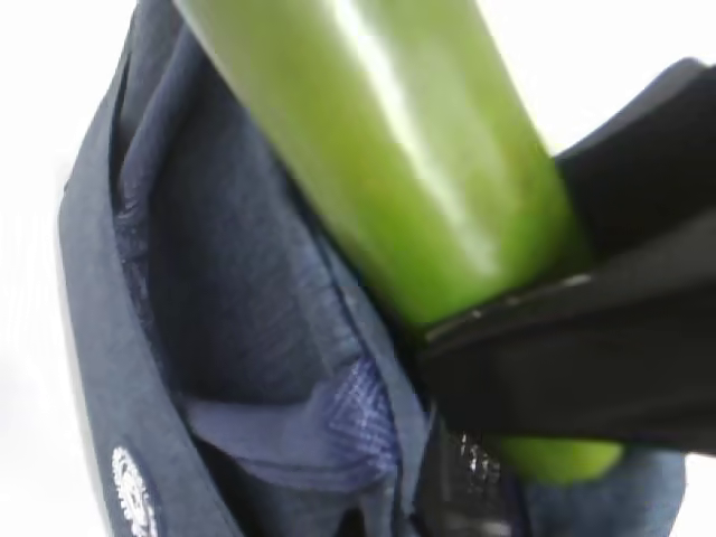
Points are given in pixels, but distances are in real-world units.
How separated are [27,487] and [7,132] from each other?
184 millimetres

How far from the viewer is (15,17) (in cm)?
33.1

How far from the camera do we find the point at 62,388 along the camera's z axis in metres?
0.261

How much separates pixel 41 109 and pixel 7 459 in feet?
0.615

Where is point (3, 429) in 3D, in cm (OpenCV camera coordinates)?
(-15.7, 7.9, 24.7)

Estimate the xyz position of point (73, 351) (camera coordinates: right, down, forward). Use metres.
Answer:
(-0.138, 0.049, 0.269)

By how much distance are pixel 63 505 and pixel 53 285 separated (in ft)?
0.338

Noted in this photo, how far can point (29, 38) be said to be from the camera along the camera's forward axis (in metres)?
0.329

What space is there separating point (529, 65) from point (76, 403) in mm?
425

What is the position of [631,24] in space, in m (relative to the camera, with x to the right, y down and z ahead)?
(0.281, -0.233, 0.571)

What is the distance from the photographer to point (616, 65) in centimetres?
53.0

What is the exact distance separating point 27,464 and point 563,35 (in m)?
0.524

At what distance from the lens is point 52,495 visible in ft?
0.796

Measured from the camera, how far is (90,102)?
326mm

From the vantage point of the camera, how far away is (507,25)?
492 mm

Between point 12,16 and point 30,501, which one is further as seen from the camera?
point 12,16

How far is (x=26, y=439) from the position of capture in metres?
0.248

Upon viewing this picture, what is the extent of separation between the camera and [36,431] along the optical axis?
250mm

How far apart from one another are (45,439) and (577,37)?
52.8cm
